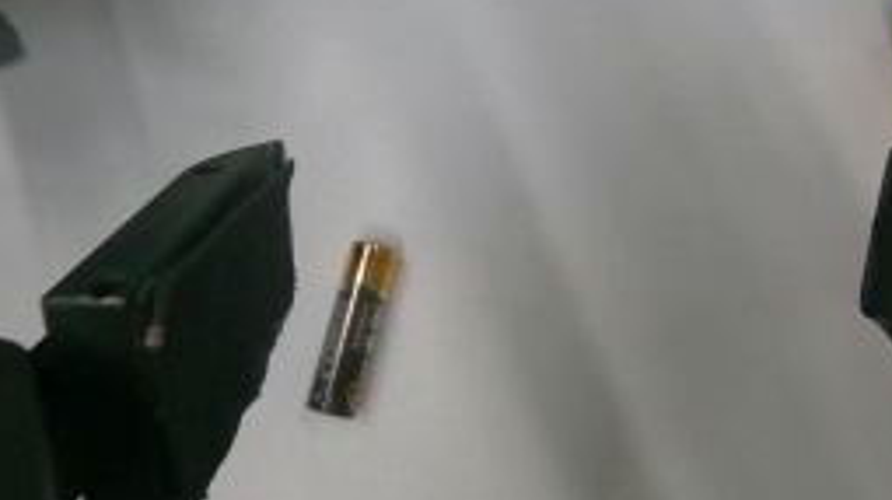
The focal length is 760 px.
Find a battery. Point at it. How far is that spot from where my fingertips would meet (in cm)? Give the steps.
Where the fingertips would meet: pixel (562, 194), depth ~ 11.2 cm
Battery: pixel (337, 396), depth ~ 20.9 cm
Ahead = object depth - fingertip depth = 20.9 - 11.2 = 9.7 cm
Right of the fingertips ~ -5.4 cm
Down from the fingertips ~ 6.2 cm
Straight-line distance = sqrt(ahead**2 + right**2 + down**2) = sqrt(9.7**2 + (-5.4)**2 + 6.2**2) = 12.7 cm
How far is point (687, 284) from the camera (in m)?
0.238
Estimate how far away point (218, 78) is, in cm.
25.1
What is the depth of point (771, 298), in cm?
23.7
